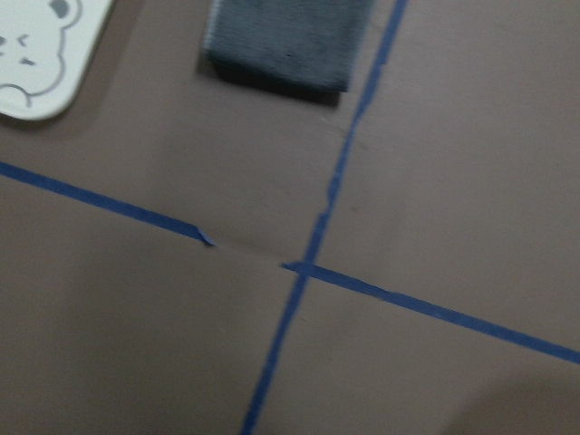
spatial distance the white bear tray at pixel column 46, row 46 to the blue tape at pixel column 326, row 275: 0.28 m
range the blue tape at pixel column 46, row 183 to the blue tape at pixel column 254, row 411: 0.24 m
